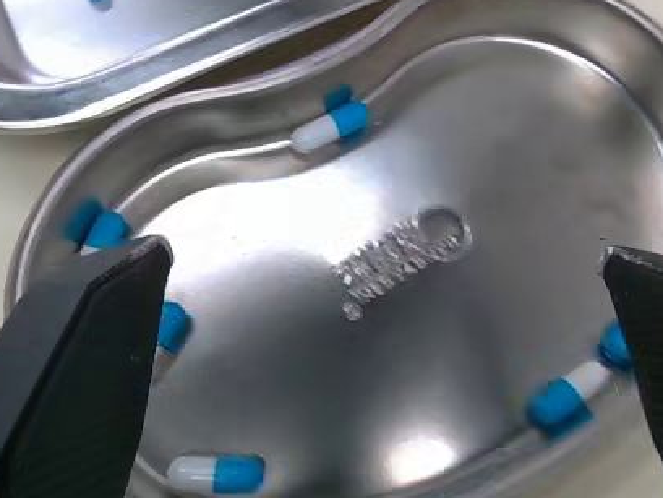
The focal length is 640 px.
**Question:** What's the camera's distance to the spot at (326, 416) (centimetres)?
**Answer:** 15.5 cm

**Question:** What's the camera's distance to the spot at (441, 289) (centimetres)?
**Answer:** 16.6 cm

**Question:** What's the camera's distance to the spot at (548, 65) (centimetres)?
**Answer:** 18.2 cm

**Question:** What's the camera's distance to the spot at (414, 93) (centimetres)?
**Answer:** 18.1 cm

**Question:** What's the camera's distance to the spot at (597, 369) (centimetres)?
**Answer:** 15.1 cm

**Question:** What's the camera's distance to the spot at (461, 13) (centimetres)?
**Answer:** 17.7 cm

